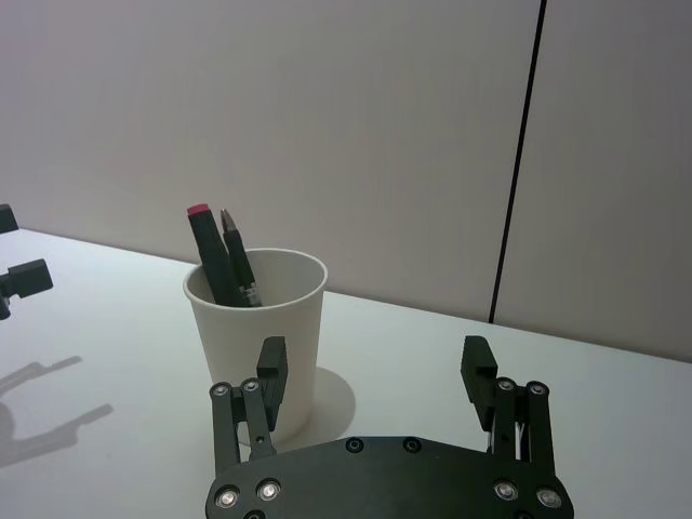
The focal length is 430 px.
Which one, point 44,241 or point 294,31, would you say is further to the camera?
point 44,241

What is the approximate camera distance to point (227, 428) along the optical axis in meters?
0.140

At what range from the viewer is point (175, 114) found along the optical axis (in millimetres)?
479

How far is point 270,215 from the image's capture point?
1.588ft

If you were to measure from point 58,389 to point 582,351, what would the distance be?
1.454 feet

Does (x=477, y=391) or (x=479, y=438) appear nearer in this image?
(x=477, y=391)

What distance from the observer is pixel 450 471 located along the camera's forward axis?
0.107 meters

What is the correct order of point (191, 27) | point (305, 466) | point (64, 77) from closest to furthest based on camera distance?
point (305, 466) < point (191, 27) < point (64, 77)

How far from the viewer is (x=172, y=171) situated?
1.678 feet

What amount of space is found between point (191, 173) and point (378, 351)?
306mm

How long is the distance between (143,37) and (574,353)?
0.543 metres

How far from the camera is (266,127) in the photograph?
0.444 meters

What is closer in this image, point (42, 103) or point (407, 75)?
point (407, 75)

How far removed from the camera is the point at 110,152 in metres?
0.536

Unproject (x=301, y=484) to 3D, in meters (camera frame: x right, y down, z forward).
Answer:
(-0.012, 0.057, 0.107)

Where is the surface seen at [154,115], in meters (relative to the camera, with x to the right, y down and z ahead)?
(-0.225, -0.168, 0.489)

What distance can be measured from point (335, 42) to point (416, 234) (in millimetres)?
195

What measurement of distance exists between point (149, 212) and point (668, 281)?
57.1 centimetres

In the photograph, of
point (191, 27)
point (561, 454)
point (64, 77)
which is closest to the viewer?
point (561, 454)

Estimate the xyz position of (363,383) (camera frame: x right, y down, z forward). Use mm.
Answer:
(13, 100, 343)

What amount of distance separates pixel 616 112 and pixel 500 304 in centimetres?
19.5

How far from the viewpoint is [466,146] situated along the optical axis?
0.379 meters

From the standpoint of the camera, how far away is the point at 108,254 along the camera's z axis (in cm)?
57.0
